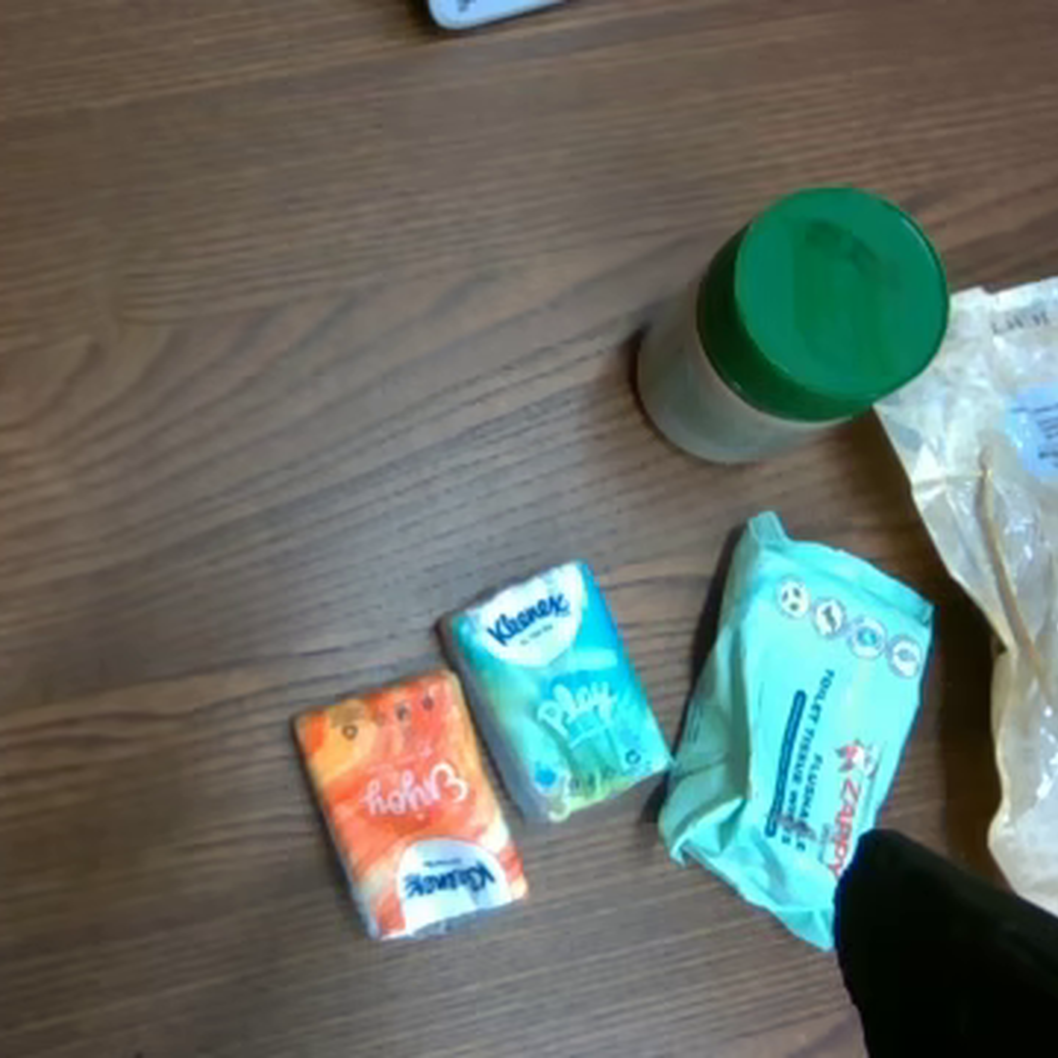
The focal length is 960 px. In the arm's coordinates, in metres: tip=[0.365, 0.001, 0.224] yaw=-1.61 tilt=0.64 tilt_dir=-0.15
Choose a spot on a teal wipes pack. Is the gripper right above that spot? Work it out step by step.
Teal wipes pack: pixel (803, 706)
Going straight down, the gripper lands at: (329, 756)
Offset right in the picture ≈ 0.157 m
Offset up in the picture ≈ 0.015 m
Picture right, in the arm's axes = (cos(yaw), sin(yaw)) = (cos(-1.61), sin(-1.61)) = (-0.039, -0.999)
Picture up, in the arm's axes = (-sin(yaw), cos(yaw)) = (0.999, -0.039)
Move = offset right × picture right + offset up × picture up = 0.157 × (-0.039, -0.999) + 0.015 × (0.999, -0.039) = (0.009, -0.157) m
Goal = tip + move = (0.365, 0.001) + (0.009, -0.157) = (0.374, -0.156) m
Distance to move = √(0.009² + (-0.157)²) = 0.157 m
Lined up (within 0.02 m)? 0.157 ≥ 0.02, so no
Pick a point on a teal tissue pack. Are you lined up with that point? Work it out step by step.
Teal tissue pack: pixel (536, 645)
Going straight down, the gripper lands at: (329, 756)
Offset right in the picture ≈ 0.065 m
Offset up in the picture ≈ 0.035 m
Picture right, in the arm's axes = (cos(yaw), sin(yaw)) = (cos(-1.61), sin(-1.61)) = (-0.039, -0.999)
Picture up, in the arm's axes = (-sin(yaw), cos(yaw)) = (0.999, -0.039)
Move = offset right × picture right + offset up × picture up = 0.065 × (-0.039, -0.999) + 0.035 × (0.999, -0.039) = (0.032, -0.066) m
Goal = tip + move = (0.365, 0.001) + (0.032, -0.066) = (0.397, -0.065) m
Distance to move = √(0.032² + (-0.066)²) = 0.073 m
Lined up (within 0.02 m)? 0.073 ≥ 0.02, so no
